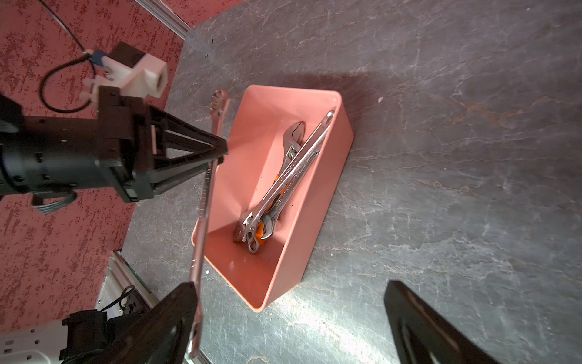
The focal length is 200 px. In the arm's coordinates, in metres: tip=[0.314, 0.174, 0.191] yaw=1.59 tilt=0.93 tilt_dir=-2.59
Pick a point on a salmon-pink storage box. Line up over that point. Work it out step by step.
Salmon-pink storage box: at (249, 185)
Where the gripper would land: (375, 268)
Gap right in the image ≈ -0.186 m
Gap up in the image ≈ 0.116 m
Image right, in the arm's axes = (cos(yaw), sin(yaw)) = (cos(1.59), sin(1.59)) = (-0.019, 1.000)
Image up, in the arm's axes = (-sin(yaw), cos(yaw)) = (-1.000, -0.019)
Move = gap right * image right + gap up * image up = -0.186 * (-0.019, 1.000) + 0.116 * (-1.000, -0.019) = (-0.112, -0.188) m
Goal = tip + move = (0.314, 0.174) + (-0.112, -0.188) = (0.202, -0.014) m
Length of the move = sqrt((-0.112)^2 + (-0.188)^2) = 0.219 m
Already lined up (within 0.02 m)? 0.219 >= 0.02, so no
